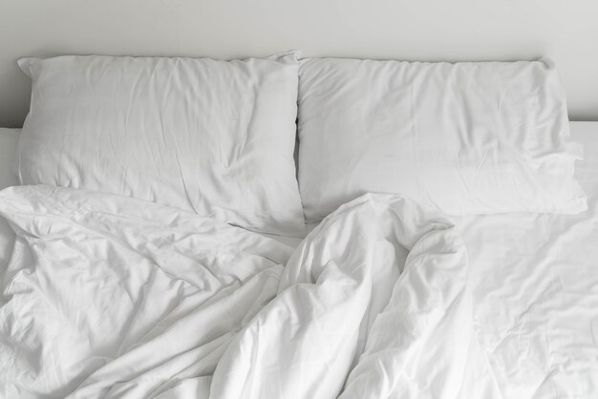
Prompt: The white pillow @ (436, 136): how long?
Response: roughly 0.7m

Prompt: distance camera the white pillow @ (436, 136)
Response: roughly 2.3m

